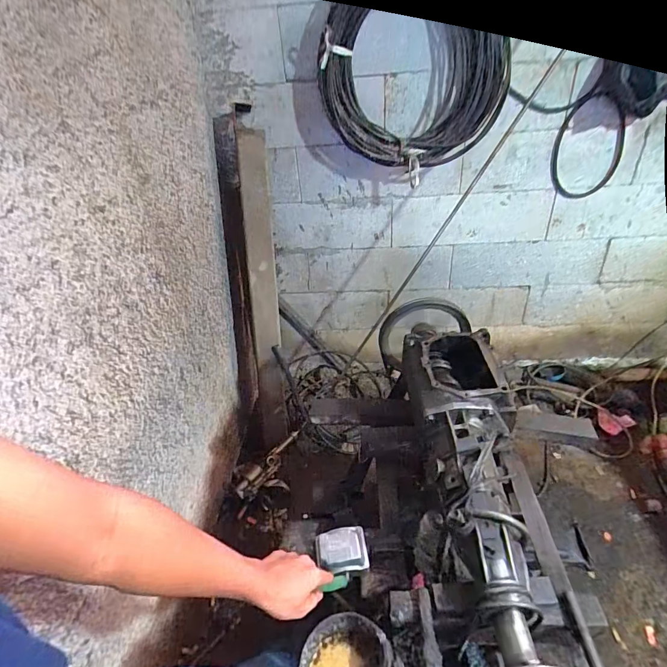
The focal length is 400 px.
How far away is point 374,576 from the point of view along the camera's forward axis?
2.282 feet

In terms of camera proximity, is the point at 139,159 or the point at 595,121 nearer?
the point at 139,159

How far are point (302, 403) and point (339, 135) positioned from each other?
111.7 cm

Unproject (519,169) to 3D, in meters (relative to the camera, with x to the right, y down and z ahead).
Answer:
(0.633, -0.557, 1.368)

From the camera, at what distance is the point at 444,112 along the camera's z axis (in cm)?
123.7

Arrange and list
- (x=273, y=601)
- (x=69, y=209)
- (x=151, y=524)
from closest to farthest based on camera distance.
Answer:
(x=151, y=524)
(x=273, y=601)
(x=69, y=209)

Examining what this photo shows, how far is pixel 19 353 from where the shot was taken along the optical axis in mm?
681

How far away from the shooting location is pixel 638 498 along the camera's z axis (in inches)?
54.32

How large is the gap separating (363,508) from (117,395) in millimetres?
775

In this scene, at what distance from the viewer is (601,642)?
3.456ft

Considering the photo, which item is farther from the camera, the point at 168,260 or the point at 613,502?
the point at 613,502

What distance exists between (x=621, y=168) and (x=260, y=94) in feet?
3.98

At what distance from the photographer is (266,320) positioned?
1584mm

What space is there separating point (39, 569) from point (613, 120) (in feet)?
5.56

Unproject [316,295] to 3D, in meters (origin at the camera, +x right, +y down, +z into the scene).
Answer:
(-0.073, -0.167, 1.763)

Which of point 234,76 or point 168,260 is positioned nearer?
point 168,260

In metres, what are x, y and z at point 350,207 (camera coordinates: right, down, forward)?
(0.063, -0.475, 1.524)

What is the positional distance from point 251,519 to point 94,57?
1469 millimetres

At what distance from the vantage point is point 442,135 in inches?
49.12

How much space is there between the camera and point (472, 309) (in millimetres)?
1733

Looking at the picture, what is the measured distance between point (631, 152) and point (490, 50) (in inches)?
23.64

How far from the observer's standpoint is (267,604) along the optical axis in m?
0.49

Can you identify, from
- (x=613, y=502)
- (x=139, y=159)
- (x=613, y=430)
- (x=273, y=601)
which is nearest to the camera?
(x=273, y=601)
